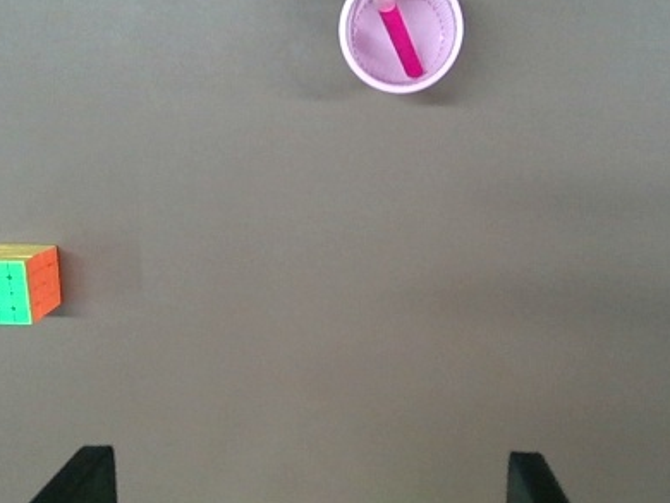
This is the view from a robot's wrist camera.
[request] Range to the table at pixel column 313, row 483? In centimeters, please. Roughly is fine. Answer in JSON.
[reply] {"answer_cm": 69}
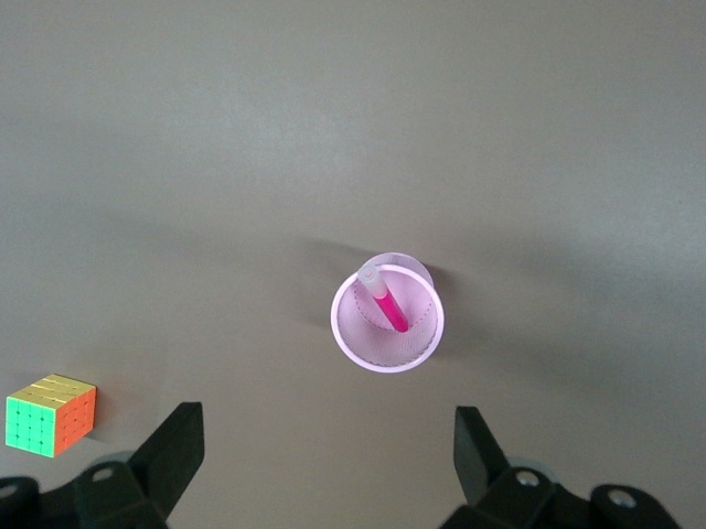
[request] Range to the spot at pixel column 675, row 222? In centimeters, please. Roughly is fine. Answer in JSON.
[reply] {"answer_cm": 39}
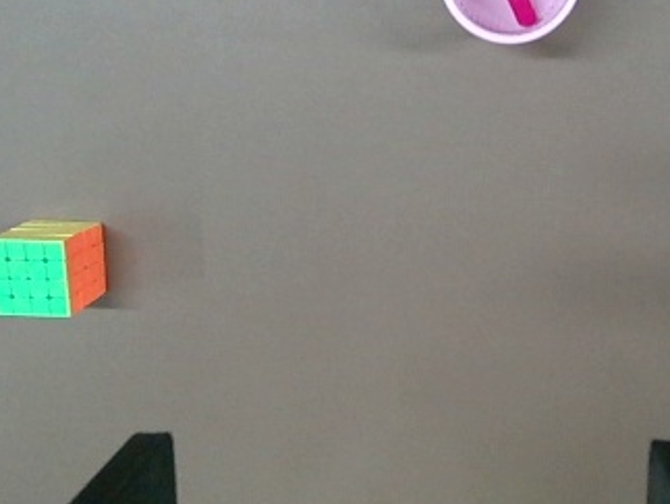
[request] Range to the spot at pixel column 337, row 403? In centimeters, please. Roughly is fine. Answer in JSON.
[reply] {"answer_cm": 69}
